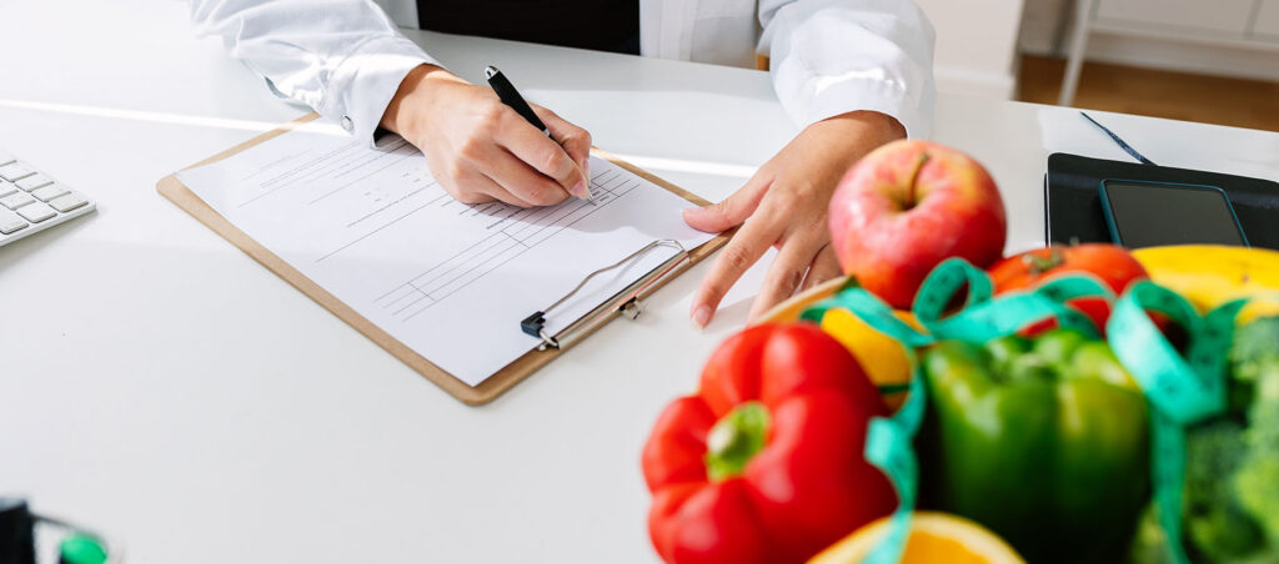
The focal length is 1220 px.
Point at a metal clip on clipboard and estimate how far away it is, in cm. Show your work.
Position in the image: (608, 305)
Opposite edges: (537, 346), (687, 251)
Size in pixels = √((687 - 537)² + (346 - 251)²) = 178 px
Physical size ≈ 11.4 cm
Depth = focal length · physical size / size in pixels = 1220 · 11.4 / 178 = 78.1 cm
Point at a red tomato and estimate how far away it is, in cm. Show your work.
Position in the image: (1071, 263)
Opposite edges: (991, 272), (1147, 275)
Size in pixels = √((1147 - 991)² + (275 - 272)²) = 156 px
Physical size ≈ 6.5 cm
Depth = focal length · physical size / size in pixels = 1220 · 6.5 / 156 = 50.8 cm
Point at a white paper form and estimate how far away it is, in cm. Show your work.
Position in the image: (439, 242)
Opposite edges: (181, 181), (703, 242)
Size in pixels = √((703 - 181)² + (242 - 181)²) = 526 px
Physical size ≈ 36.8 cm
Depth = focal length · physical size / size in pixels = 1220 · 36.8 / 526 = 85.4 cm
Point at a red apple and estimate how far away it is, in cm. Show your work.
Position in the image: (913, 216)
Opposite edges: (832, 242), (998, 190)
Size in pixels = √((998 - 832)² + (242 - 190)²) = 174 px
Physical size ≈ 7.7 cm
Depth = focal length · physical size / size in pixels = 1220 · 7.7 / 174 = 54.0 cm
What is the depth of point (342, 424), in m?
0.71
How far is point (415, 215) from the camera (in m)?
0.88
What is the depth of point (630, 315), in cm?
78.9
